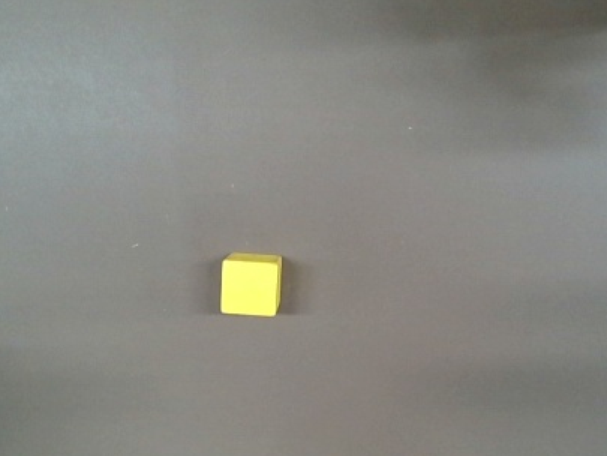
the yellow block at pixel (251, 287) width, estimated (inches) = 2.1
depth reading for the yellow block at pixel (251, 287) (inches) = 20.3
